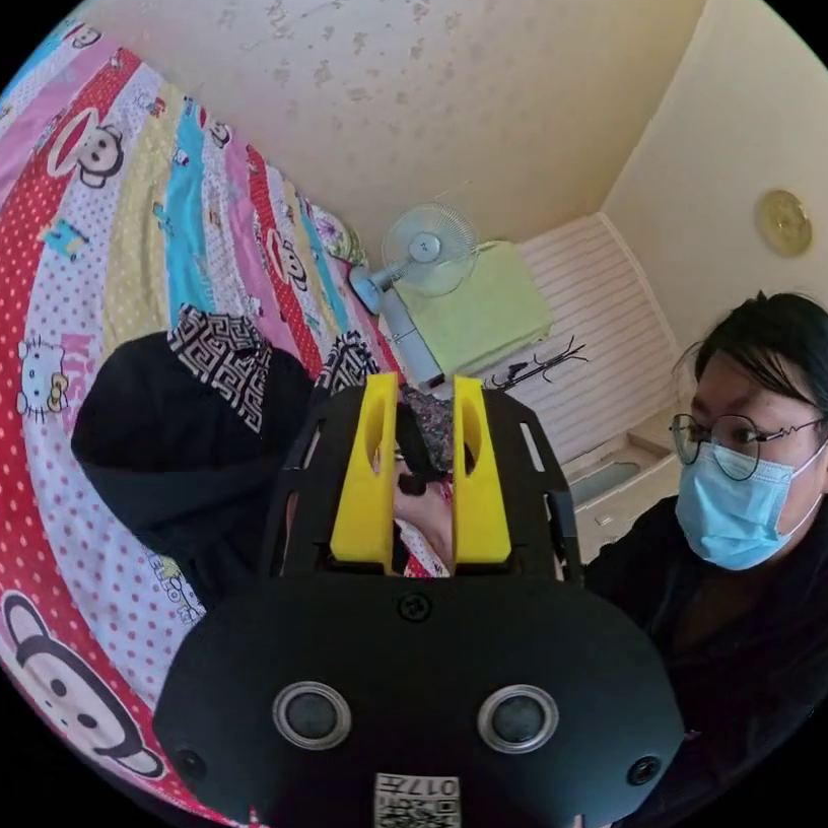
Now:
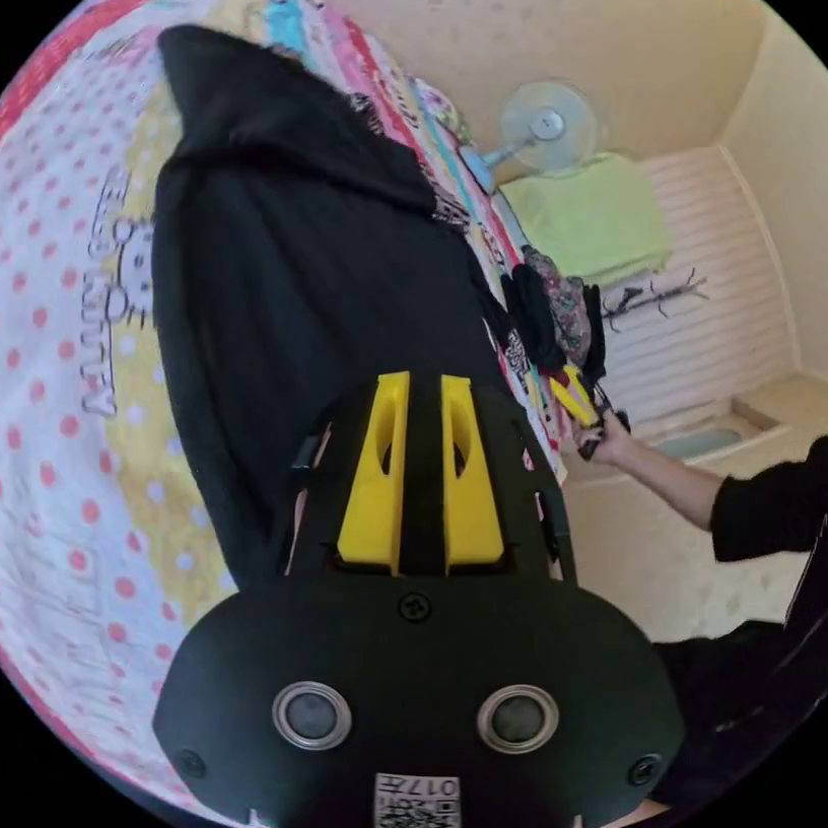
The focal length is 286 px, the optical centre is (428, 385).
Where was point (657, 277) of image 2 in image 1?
[540, 347]
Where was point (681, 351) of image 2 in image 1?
[570, 408]
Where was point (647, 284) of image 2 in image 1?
[531, 357]
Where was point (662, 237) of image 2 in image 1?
[541, 315]
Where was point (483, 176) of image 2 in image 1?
[370, 300]
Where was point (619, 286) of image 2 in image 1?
[505, 363]
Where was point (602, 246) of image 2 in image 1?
[486, 331]
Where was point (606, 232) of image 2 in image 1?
[490, 318]
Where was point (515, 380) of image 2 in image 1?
hidden
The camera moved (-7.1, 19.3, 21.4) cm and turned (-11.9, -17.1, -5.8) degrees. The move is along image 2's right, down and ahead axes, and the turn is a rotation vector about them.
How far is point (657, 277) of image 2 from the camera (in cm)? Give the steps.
Match in image 1: (540, 347)
Lens distortion: too large to triangulate
Depth by eye ≈ 169.1 cm
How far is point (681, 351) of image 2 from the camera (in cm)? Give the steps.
Match in image 1: (570, 408)
Lens distortion: too large to triangulate
Depth by eye ≈ 181.9 cm
